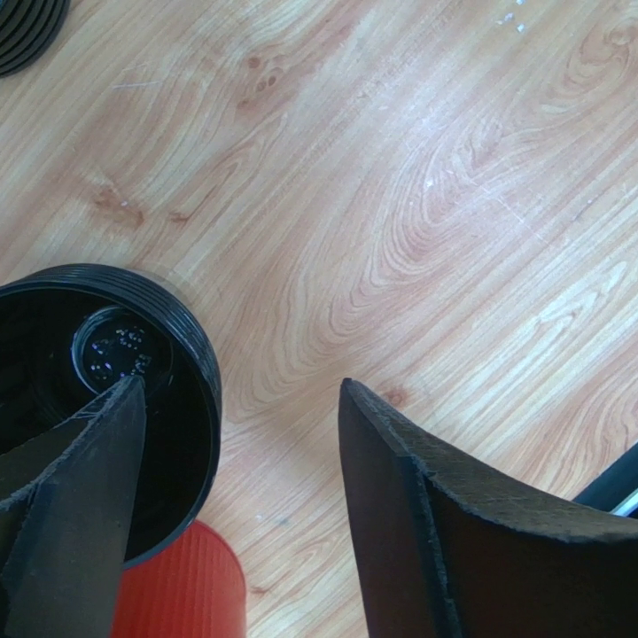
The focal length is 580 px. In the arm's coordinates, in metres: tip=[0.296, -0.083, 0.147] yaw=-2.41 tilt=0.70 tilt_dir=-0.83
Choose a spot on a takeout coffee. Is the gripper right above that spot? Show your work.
Takeout coffee: at (2, 385)
Going straight down, the gripper lands at: (244, 312)
Gap right in the picture ≈ -0.085 m
Gap up in the picture ≈ -0.014 m
Picture right, in the arm's axes = (cos(yaw), sin(yaw)) = (cos(-2.41), sin(-2.41)) = (-0.744, -0.668)
Picture up, in the arm's axes = (-sin(yaw), cos(yaw)) = (0.668, -0.744)
Move = gap right × picture right + gap up × picture up = -0.085 × (-0.744, -0.668) + (-0.014) × (0.668, -0.744) = (0.054, 0.067) m
Goal = tip + move = (0.296, -0.083) + (0.054, 0.067) = (0.350, -0.016) m
Distance to move = √(0.054² + 0.067²) = 0.086 m
Lined up (within 0.02 m)? 0.086 ≥ 0.02, so no
